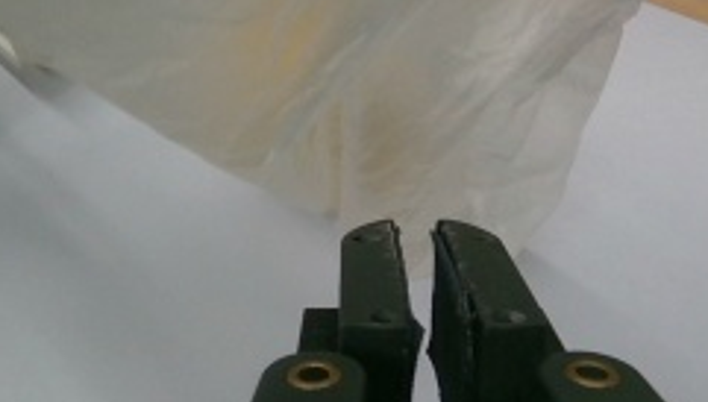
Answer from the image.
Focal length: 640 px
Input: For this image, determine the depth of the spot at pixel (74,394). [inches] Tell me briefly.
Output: The range from the camera to the spot at pixel (74,394) is 14.3 in.
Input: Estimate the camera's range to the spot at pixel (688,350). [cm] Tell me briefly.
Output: The distance between the lens and the spot at pixel (688,350) is 29.2 cm.
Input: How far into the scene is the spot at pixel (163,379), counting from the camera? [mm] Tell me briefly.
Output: From the lens, the spot at pixel (163,379) is about 355 mm away.
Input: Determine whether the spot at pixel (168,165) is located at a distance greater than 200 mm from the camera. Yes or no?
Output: yes
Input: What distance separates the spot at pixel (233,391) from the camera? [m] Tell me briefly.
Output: The depth of the spot at pixel (233,391) is 0.339 m.
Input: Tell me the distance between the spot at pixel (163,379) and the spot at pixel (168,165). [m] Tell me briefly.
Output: From the spot at pixel (163,379) to the spot at pixel (168,165) it is 0.160 m.
